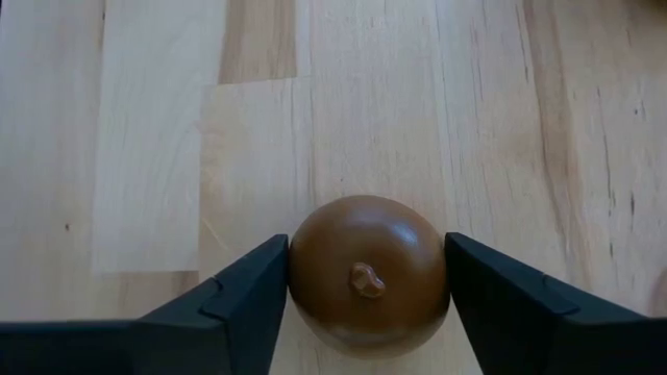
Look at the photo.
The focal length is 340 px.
With respect to the gripper tips, the lateral displacement of the brown fruit is 3 millimeters to the left.
The brown fruit has a depth from the camera of 80 millimeters.
